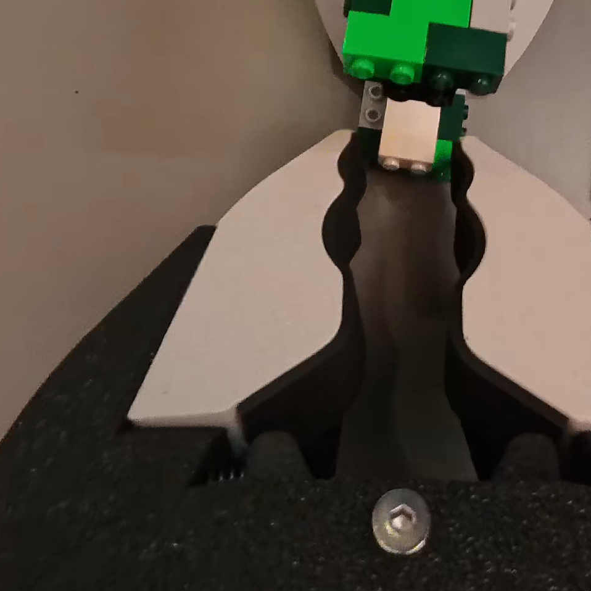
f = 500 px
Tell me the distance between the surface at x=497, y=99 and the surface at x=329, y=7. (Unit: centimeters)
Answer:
6.1cm.
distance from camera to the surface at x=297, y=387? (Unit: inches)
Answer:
2.8in.
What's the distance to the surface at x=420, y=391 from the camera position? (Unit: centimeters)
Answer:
14.2cm.
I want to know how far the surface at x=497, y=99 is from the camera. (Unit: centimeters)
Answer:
14.5cm.
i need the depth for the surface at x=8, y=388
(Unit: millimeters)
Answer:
160mm.
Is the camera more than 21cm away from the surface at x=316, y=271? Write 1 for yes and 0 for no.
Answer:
0
